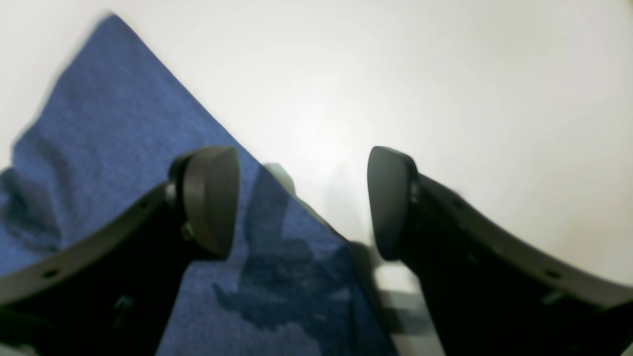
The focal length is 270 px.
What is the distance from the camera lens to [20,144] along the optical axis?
177 millimetres

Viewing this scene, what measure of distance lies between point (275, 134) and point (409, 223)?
0.097 metres

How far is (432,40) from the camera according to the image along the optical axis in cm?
13.9

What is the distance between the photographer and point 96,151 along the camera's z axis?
17.3 cm

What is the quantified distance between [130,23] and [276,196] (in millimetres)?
148

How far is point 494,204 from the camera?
0.428 feet

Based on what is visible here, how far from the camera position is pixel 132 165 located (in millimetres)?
168

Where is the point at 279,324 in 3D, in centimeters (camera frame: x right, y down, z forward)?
(-2.1, 8.1, 15.1)

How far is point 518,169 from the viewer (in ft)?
0.424

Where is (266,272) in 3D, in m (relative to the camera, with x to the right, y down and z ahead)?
(-0.028, 0.051, 0.149)

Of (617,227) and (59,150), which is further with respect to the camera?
(59,150)

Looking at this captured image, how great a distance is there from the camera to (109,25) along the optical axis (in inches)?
6.77

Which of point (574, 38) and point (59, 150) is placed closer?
point (574, 38)

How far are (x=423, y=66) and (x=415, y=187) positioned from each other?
3.55 inches

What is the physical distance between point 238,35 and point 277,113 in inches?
2.09

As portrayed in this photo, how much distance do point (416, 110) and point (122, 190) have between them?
18.0 cm

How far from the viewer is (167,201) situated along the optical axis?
2.96 inches

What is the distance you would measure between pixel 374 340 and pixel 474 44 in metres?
0.158

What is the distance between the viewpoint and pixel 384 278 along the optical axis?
0.459ft

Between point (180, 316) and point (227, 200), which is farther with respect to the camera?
point (180, 316)

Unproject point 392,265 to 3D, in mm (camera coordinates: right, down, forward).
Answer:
(39, 45, 139)
